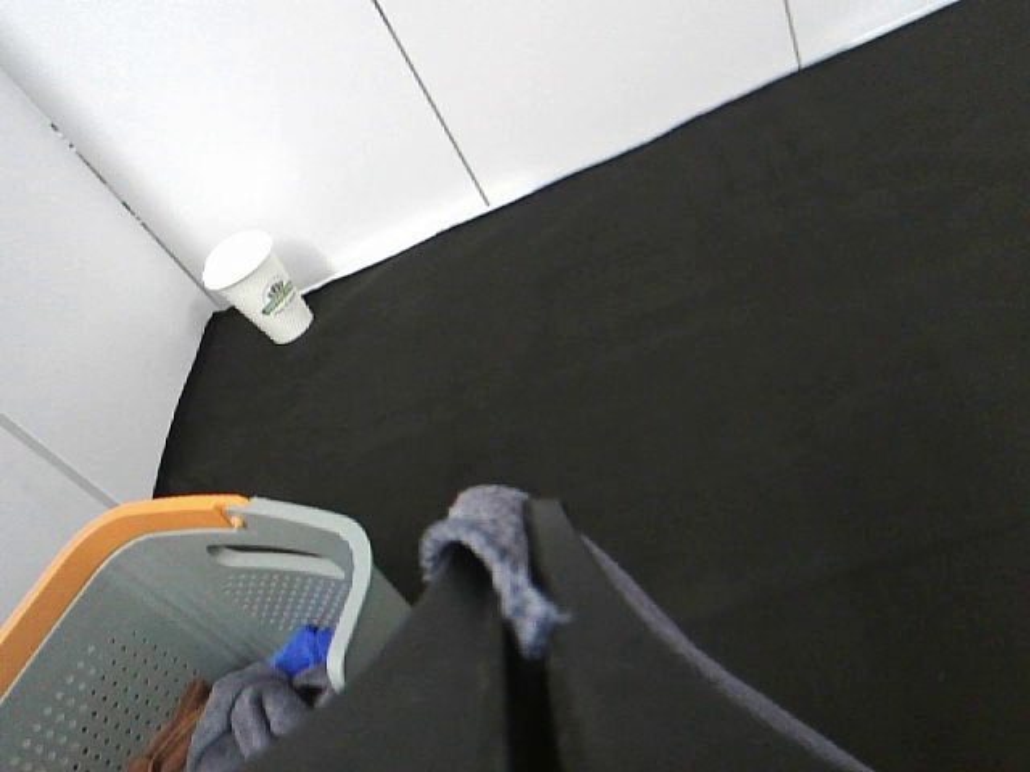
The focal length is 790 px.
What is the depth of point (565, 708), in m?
0.068
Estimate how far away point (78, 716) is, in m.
0.523
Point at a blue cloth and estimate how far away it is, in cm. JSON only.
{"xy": [306, 650], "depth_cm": 56.8}
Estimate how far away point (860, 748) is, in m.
0.426
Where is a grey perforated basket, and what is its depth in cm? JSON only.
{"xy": [181, 607], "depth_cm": 57.6}
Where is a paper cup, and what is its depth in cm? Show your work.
Position in the image: (245, 272)
Opposite edges: (217, 244), (311, 320)
Size in the image = √((311 − 217)² + (320 − 244)²) = 121 px
True size ≈ 14.1 cm
Depth = focal length × true size / size in the image = 790 × 14.1 / 121 = 92.1 cm
